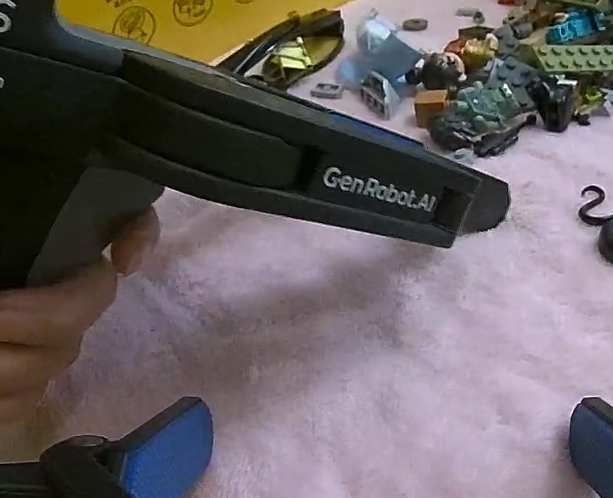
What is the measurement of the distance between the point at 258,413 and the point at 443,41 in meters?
0.26

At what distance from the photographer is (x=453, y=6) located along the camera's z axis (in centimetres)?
39.6

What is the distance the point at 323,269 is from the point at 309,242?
0.02 metres

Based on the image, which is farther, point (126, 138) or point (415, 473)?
point (415, 473)

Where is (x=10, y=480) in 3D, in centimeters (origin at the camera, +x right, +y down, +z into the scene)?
(-4.5, 3.4, 8.3)

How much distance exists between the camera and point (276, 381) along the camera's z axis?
17.9cm

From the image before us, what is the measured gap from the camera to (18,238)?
0.444 ft

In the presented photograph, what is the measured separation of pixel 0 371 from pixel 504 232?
16.2 cm

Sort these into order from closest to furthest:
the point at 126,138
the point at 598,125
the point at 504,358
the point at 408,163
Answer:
the point at 126,138 → the point at 408,163 → the point at 504,358 → the point at 598,125

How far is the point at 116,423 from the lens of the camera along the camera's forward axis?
0.587 feet

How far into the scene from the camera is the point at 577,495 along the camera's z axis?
13.2cm

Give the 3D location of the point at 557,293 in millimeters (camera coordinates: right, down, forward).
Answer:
(76, 14, 183)

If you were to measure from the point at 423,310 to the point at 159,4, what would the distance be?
25.4 centimetres

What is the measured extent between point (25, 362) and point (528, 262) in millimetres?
151

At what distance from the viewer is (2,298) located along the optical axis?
138 mm

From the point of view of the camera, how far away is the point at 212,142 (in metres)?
0.12

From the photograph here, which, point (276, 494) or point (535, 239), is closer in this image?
point (276, 494)

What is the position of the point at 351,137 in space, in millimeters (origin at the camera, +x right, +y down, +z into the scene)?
(9, -23, 132)

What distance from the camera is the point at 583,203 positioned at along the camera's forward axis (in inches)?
8.33

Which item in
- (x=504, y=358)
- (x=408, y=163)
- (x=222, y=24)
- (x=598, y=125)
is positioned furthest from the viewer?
(x=222, y=24)

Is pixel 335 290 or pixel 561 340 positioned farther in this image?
pixel 335 290

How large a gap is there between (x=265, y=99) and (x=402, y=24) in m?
0.28

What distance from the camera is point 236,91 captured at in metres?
0.12
